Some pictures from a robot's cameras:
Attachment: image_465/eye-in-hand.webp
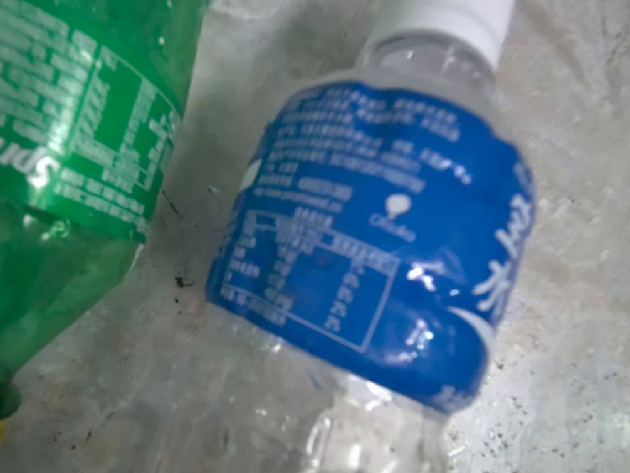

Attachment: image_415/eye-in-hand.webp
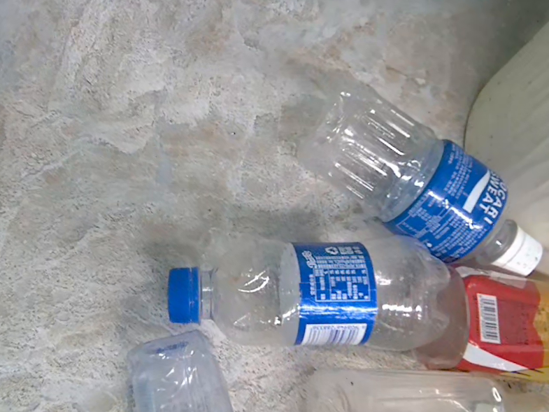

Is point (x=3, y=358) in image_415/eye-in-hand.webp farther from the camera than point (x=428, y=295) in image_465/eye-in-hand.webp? Yes.
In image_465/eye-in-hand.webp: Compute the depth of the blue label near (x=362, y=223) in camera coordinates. 7.4 cm.
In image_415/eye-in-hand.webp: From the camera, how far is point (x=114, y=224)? 29.2 cm.
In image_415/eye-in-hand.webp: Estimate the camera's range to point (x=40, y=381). 25.0 cm.
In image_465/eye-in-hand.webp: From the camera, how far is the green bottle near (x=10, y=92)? 6.3 cm.
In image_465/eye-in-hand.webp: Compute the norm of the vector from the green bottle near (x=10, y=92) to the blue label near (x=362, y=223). 6.1 cm.
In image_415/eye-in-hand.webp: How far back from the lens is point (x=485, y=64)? 42.9 cm.
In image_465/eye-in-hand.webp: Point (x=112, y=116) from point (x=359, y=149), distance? 4.5 cm.
